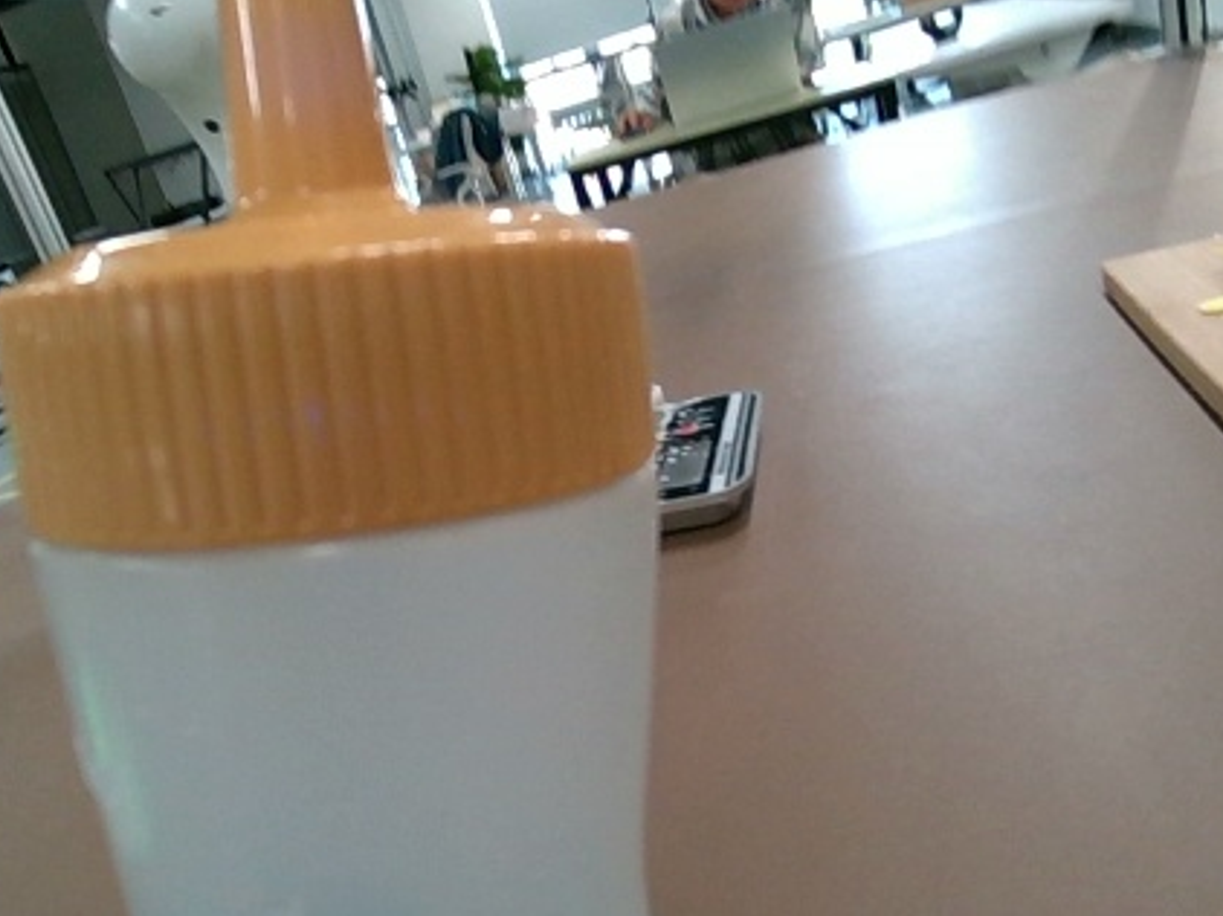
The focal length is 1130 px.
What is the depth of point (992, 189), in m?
1.030
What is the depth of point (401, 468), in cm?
6.8
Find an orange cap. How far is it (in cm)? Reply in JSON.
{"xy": [337, 360], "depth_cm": 6.6}
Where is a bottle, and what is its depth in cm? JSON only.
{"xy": [331, 430], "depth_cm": 6.7}
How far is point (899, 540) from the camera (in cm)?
46.1
